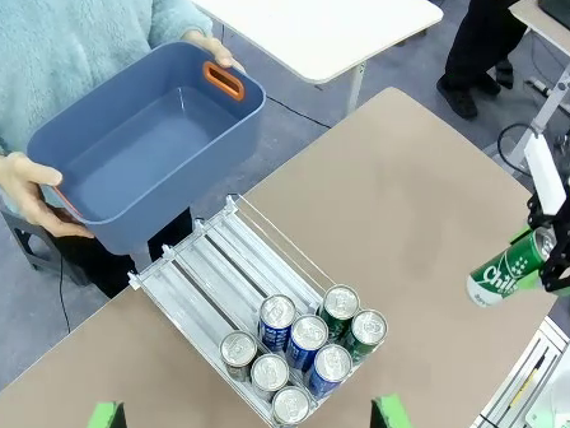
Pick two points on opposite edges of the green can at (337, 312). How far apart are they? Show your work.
Real size ≈ 4.7 cm
Edges: (322, 304), (351, 320)
Apparent size = √((351 - 322)² + (320 - 304)²) = 33 px
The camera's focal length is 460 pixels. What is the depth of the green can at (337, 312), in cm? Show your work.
Distance from the camera = focal length · real size / apparent size = 460 · 4.7 / 33 = 65.5 cm
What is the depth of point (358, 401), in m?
0.71
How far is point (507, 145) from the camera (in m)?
2.07
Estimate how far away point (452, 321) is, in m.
0.77
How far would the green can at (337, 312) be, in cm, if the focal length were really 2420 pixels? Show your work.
Distance from the camera = focal length · real size / apparent size = 2420 · 4.7 / 33 = 344.7 cm
